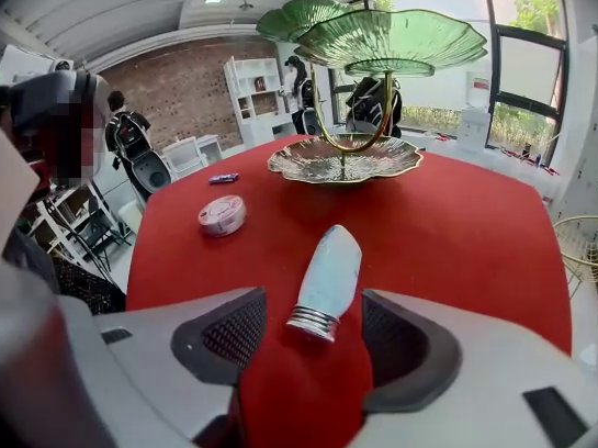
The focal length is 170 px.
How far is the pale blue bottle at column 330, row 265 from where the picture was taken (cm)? 11.3 centimetres
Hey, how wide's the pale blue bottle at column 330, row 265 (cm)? 3.8 centimetres
